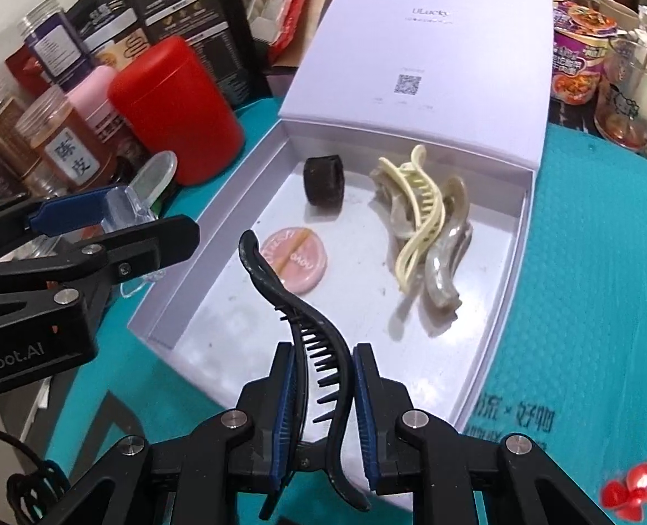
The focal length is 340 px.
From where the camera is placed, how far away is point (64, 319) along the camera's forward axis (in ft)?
0.21

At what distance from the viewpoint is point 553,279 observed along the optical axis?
0.21m

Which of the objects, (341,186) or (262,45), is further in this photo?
(262,45)

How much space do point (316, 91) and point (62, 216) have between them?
22.8cm

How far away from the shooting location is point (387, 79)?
24.7 cm

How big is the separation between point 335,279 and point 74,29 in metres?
0.40

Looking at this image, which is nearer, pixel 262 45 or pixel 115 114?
pixel 115 114

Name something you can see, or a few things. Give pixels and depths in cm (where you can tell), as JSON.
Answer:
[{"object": "black plastic toothed hair clip", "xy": [315, 344], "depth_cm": 11.9}, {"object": "round pink disc", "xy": [297, 258], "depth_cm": 25.9}, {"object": "black ring-shaped band", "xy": [324, 183]}]

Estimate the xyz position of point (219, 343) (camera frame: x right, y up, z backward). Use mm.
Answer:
(-81, -63, -254)

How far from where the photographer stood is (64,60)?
0.24 m

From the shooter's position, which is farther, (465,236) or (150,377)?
(150,377)

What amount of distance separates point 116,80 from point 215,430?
0.35 meters

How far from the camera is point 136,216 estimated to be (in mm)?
137

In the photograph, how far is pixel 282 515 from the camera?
0.590 feet

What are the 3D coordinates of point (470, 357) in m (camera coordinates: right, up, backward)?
(0.096, -0.062, -0.203)

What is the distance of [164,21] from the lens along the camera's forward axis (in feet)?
0.94

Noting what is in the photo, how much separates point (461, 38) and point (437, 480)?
0.979ft

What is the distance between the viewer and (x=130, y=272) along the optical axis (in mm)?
102
